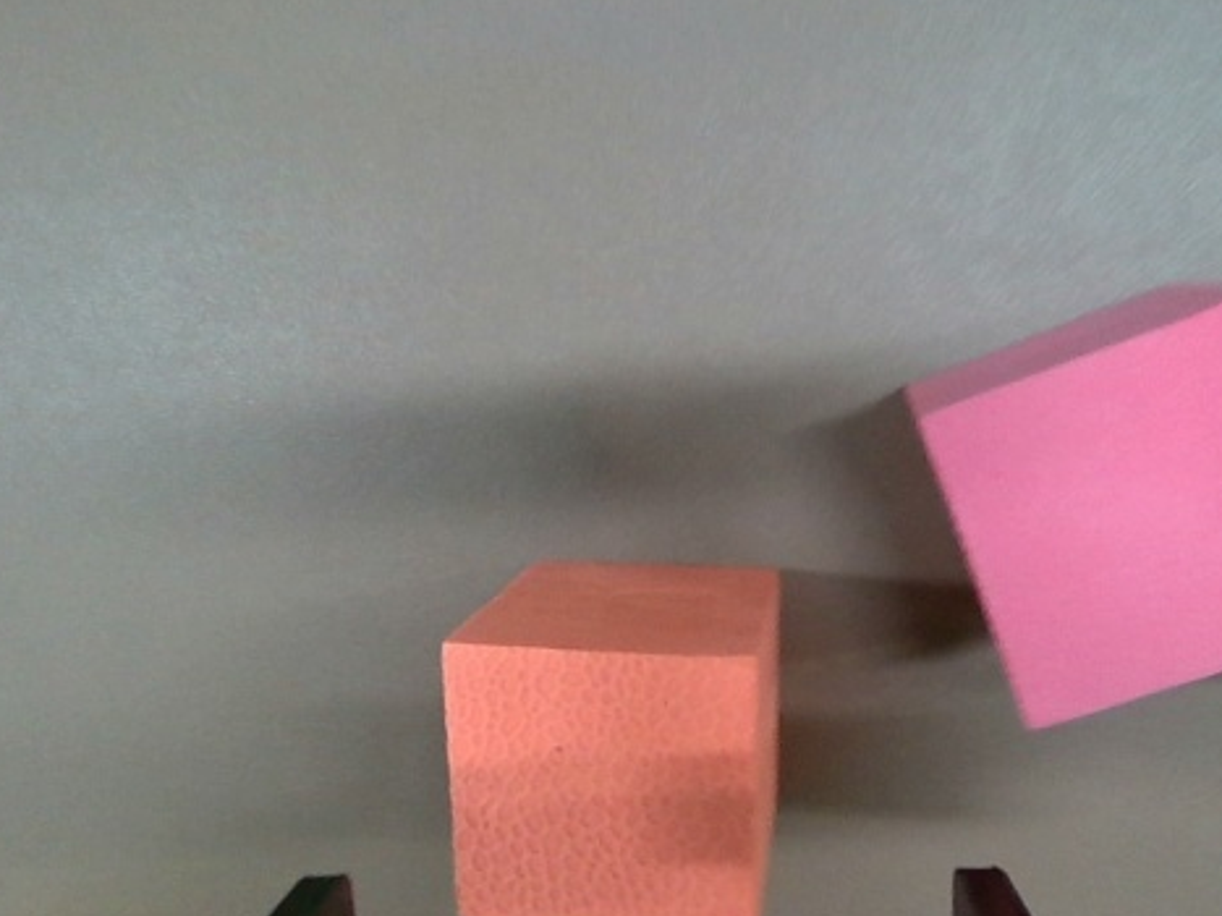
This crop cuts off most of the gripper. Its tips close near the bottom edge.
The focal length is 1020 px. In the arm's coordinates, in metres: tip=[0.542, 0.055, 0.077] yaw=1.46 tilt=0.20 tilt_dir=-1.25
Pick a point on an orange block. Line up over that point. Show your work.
Orange block: pixel (608, 689)
Spot straight below the gripper: (681, 827)
Offset right in the image ≈ -0.012 m
Offset up in the image ≈ 0.026 m
Image right, in the arm's axes = (cos(yaw), sin(yaw)) = (cos(1.46), sin(1.46)) = (0.111, 0.994)
Image up, in the arm's axes = (-sin(yaw), cos(yaw)) = (-0.994, 0.111)
Move = offset right × image right + offset up × image up = -0.012 × (0.111, 0.994) + 0.026 × (-0.994, 0.111) = (-0.027, -0.009) m
Target = tip + move = (0.542, 0.055) + (-0.027, -0.009) = (0.515, 0.046) m
Length of the move = √((-0.027)² + (-0.009)²) = 0.028 m
Already lined up (within 0.02 m)? 0.028 ≥ 0.02, so no
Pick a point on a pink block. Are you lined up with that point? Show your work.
Pink block: pixel (1131, 472)
Spot straight below the gripper: (681, 827)
Offset right in the image ≈ 0.074 m
Offset up in the image ≈ 0.066 m
Image right, in the arm's axes = (cos(yaw), sin(yaw)) = (cos(1.46), sin(1.46)) = (0.111, 0.994)
Image up, in the arm's axes = (-sin(yaw), cos(yaw)) = (-0.994, 0.111)
Move = offset right × image right + offset up × image up = 0.074 × (0.111, 0.994) + 0.066 × (-0.994, 0.111) = (-0.057, 0.081) m
Target = tip + move = (0.542, 0.055) + (-0.057, 0.081) = (0.485, 0.136) m
Length of the move = √((-0.057)² + 0.081²) = 0.099 m
Lined up (within 0.02 m)? 0.099 ≥ 0.02, so no
